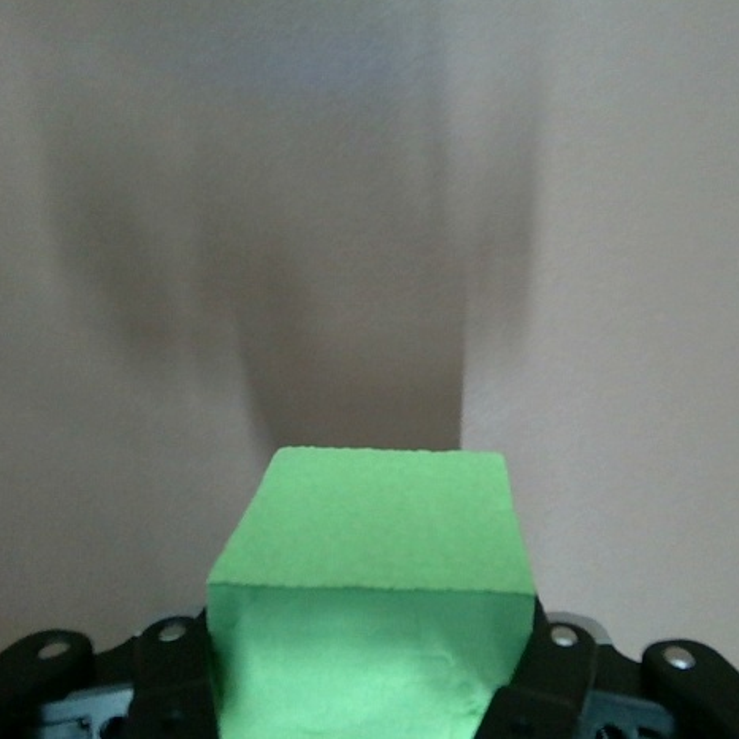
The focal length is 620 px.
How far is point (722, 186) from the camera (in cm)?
19.4
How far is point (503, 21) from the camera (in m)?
0.17
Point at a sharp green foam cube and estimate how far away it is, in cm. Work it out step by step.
Pixel: (371, 589)
Endpoints: (208, 593), (533, 593)
Size in the image = 533 - 208 = 325 px
Real size ≈ 5.9 cm
Depth = focal length * real size / size in the image = 620 * 5.9 / 325 = 11.3 cm
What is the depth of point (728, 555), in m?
0.24
